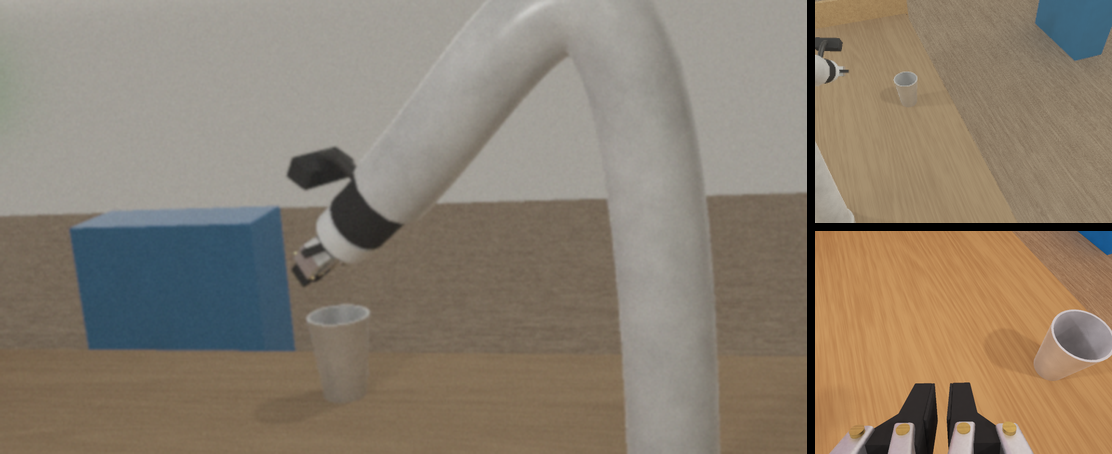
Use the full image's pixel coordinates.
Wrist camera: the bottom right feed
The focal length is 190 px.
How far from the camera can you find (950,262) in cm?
47.6

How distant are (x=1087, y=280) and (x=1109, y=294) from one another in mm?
175

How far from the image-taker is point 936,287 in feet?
1.424

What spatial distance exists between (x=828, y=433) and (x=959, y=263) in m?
0.426

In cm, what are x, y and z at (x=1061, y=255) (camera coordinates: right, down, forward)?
(79.2, -70.5, 155.2)

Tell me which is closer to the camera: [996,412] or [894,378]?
[996,412]

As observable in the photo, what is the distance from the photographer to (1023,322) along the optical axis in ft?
1.278

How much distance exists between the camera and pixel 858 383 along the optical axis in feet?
1.067

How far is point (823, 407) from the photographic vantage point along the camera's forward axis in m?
0.305

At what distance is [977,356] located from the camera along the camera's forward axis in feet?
1.154

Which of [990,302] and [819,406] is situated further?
[990,302]

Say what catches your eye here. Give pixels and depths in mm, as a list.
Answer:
- cup [1076,340]: 303 mm

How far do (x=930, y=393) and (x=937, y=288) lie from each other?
0.379 meters

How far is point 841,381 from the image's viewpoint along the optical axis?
0.326m

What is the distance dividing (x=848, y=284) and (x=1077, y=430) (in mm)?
532

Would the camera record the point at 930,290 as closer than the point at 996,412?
No

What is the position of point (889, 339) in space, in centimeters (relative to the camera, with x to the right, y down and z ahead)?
(-14.2, -0.5, 36.7)

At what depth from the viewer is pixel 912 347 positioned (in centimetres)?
35.9
